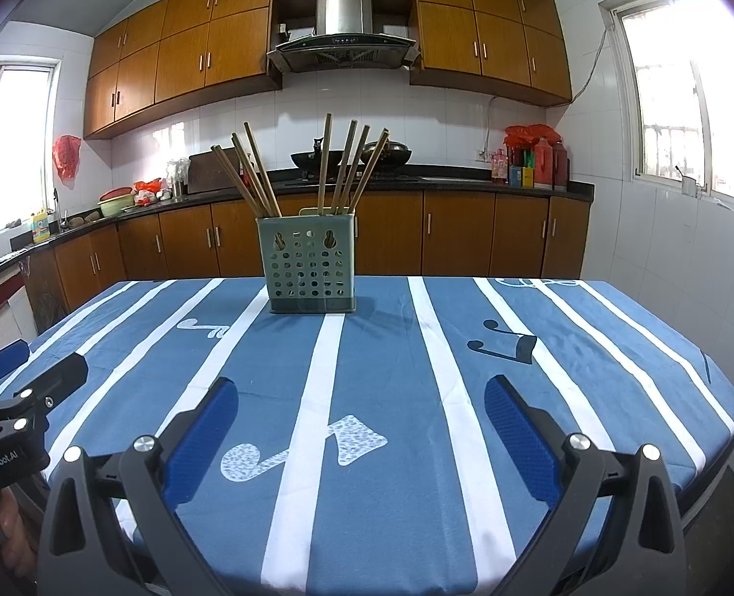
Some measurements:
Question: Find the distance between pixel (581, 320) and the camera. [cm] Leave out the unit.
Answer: 39.8

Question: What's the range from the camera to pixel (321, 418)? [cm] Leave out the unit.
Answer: 24.5

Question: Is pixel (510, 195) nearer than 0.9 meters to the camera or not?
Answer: no

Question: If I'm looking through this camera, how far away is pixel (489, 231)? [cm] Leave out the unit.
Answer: 155.2

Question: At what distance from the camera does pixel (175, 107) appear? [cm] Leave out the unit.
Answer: 148.5

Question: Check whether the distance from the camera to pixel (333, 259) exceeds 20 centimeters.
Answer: yes

